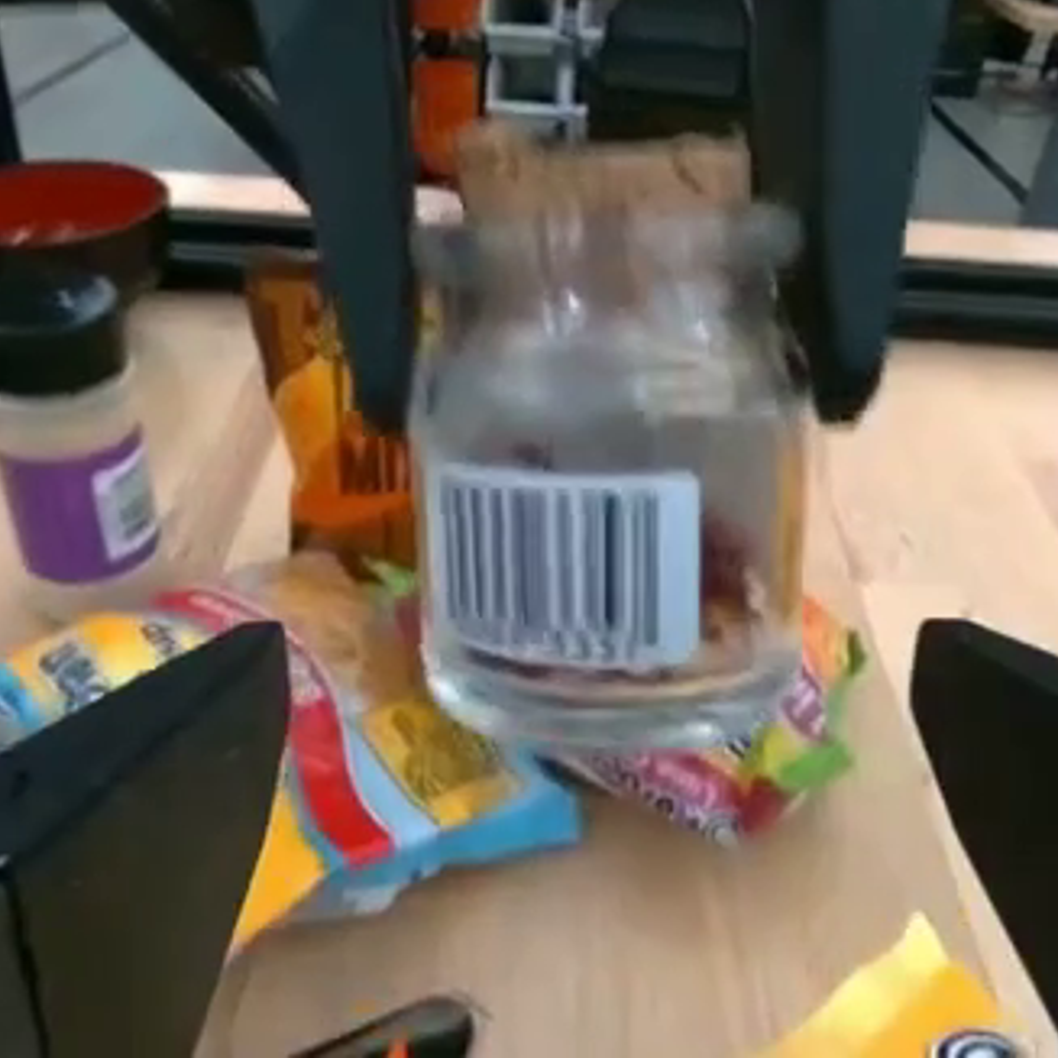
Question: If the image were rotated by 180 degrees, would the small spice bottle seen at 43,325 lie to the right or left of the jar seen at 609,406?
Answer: right

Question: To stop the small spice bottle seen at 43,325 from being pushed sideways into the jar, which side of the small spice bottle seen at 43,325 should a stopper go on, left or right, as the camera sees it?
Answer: right

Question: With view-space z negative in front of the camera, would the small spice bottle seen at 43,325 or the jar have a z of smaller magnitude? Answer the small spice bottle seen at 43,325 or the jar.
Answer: the jar

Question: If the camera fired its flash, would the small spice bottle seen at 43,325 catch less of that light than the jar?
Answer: yes

